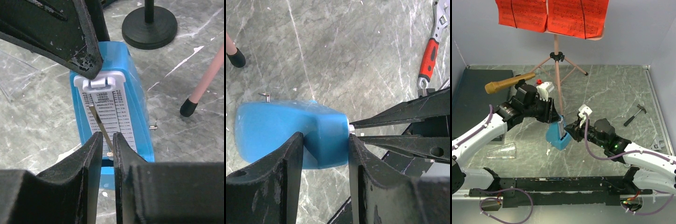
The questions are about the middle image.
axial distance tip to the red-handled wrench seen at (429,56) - 33 cm
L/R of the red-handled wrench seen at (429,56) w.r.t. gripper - right
